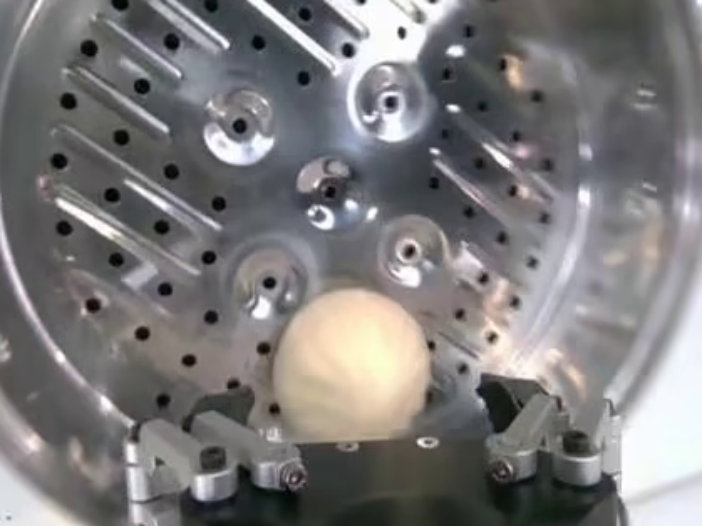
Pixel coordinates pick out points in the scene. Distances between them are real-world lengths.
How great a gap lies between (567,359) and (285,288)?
146mm

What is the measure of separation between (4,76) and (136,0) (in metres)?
0.061

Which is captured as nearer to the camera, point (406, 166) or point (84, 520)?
point (84, 520)

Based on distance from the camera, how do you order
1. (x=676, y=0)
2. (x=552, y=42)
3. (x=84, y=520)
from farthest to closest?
(x=552, y=42), (x=676, y=0), (x=84, y=520)

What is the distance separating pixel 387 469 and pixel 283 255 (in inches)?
5.17

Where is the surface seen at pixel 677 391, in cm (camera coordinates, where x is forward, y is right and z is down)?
(54.2, 31.9, 12.5)

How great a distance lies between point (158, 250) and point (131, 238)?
0.012 m

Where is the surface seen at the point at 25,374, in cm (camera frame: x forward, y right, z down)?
(19.8, -11.9, 4.1)

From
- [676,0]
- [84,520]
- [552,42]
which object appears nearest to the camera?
[84,520]

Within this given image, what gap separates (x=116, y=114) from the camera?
9.08 inches

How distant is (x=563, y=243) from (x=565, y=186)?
0.030m

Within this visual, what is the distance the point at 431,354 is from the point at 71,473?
0.173 m

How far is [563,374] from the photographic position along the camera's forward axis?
275 millimetres

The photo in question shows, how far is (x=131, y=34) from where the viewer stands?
22.7cm

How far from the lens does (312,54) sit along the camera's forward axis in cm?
24.9

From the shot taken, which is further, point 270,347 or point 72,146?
point 270,347

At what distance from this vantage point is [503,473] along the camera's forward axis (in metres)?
0.148

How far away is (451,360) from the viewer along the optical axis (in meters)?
0.292

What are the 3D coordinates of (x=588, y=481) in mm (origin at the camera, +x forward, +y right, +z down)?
(147, 63, 58)

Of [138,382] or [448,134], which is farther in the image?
[448,134]

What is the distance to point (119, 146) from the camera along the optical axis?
0.765ft

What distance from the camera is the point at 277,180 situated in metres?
0.254

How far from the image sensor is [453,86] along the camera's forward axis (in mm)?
270
